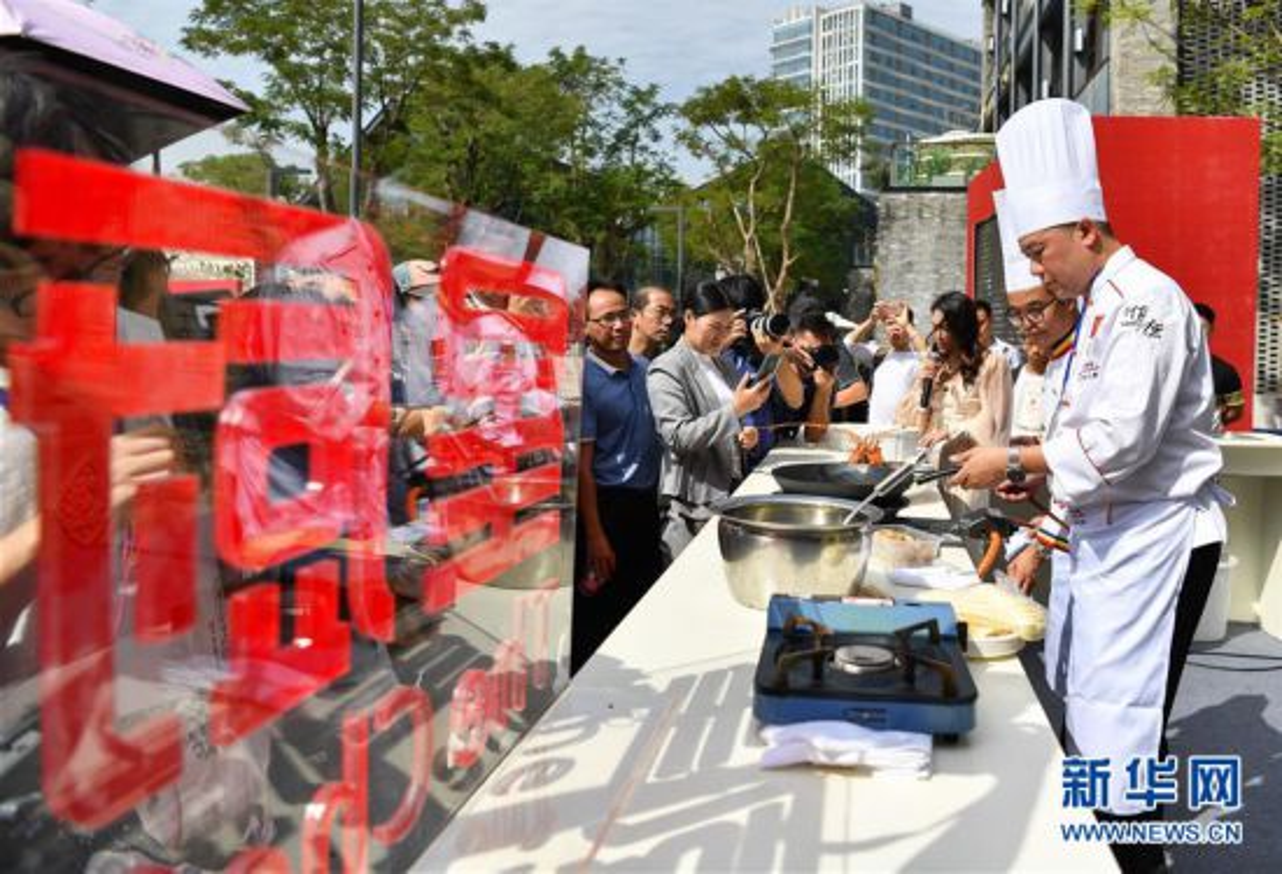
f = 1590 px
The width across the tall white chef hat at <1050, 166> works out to 20 cm.
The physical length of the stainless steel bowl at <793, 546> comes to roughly 29 cm.
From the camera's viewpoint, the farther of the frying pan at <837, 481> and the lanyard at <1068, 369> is the frying pan.
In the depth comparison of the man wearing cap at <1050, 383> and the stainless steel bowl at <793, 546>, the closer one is the stainless steel bowl.
